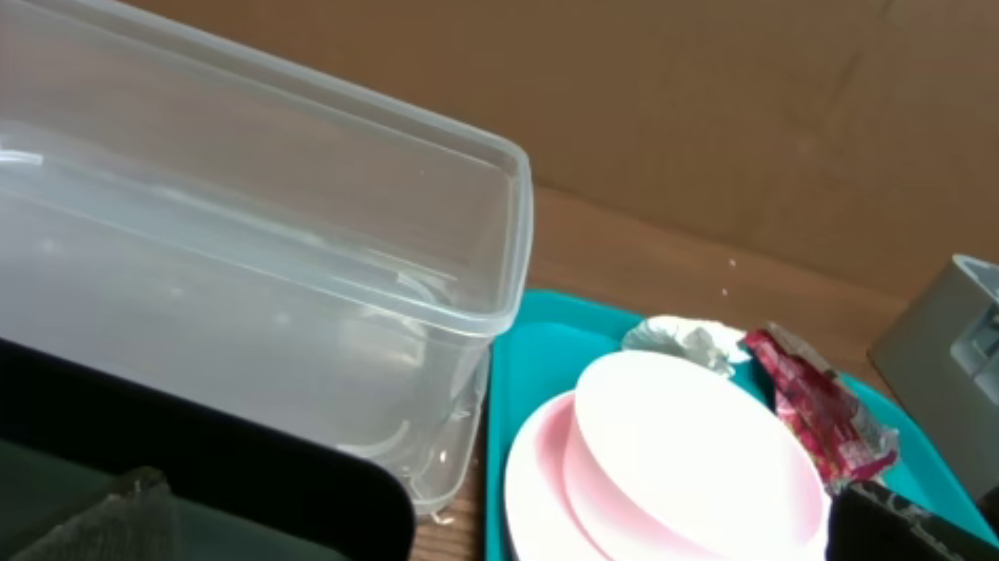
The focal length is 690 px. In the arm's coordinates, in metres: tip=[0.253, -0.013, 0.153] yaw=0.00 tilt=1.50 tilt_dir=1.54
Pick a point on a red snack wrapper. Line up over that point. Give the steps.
Red snack wrapper: at (848, 441)
Spot straight below the gripper: below the image
Error right in the image: about 0.251 m
Error up in the image: about 0.215 m
Image right, in the arm's axes = (cos(yaw), sin(yaw)) = (cos(0.00), sin(0.00)) = (1.000, 0.000)
Image up, in the arm's axes = (-sin(yaw), cos(yaw)) = (0.000, 1.000)
Move = error right * image right + error up * image up = 0.251 * (1.000, 0.000) + 0.215 * (0.000, 1.000) = (0.251, 0.215) m
Goal = tip + move = (0.253, -0.013) + (0.251, 0.215) = (0.504, 0.202) m
Distance to move = sqrt(0.251^2 + 0.215^2) = 0.330 m
Lined up already (within 0.02 m)? 0.330 >= 0.02, so no
